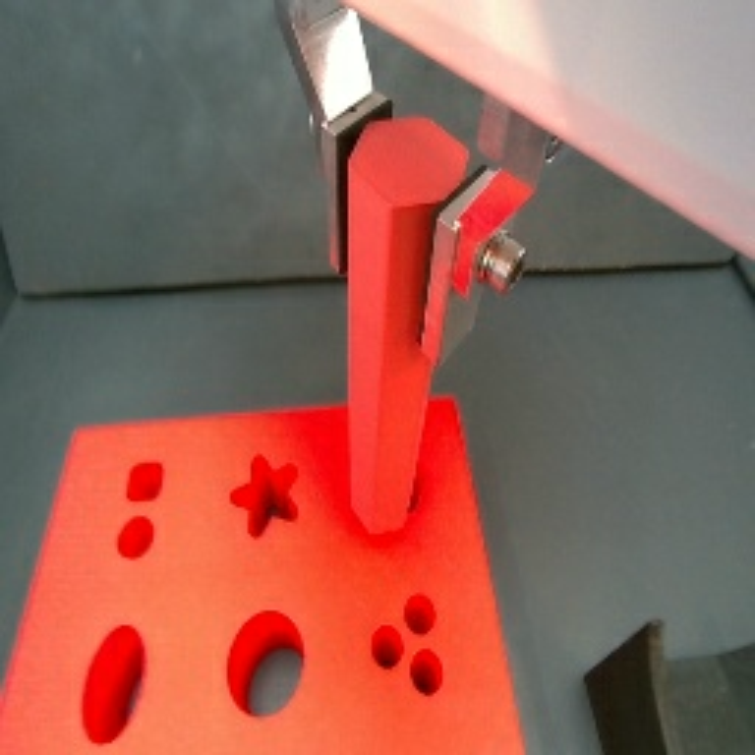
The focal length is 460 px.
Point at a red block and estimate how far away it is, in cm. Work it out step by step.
Pixel: (178, 555)
Edges: (36, 578), (488, 578)
Apparent size = 488 - 36 = 452 px
True size: about 22.6 cm
Depth = focal length * true size / apparent size = 460 * 22.6 / 452 = 23.0 cm
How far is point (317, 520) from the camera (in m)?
0.246
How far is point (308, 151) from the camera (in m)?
0.381
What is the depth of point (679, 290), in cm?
40.7
